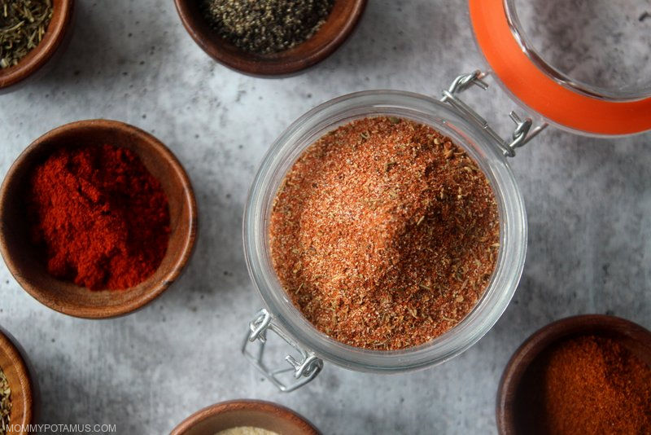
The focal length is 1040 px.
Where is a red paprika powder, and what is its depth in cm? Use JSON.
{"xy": [98, 217], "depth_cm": 36.4}
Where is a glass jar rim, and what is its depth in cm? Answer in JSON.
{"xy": [463, 139], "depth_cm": 35.7}
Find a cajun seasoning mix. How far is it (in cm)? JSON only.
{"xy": [385, 233], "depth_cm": 33.4}
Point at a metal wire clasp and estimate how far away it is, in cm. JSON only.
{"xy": [476, 118], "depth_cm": 35.5}
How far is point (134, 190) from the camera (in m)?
0.37
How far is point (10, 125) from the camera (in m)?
0.39
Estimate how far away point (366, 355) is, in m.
0.35
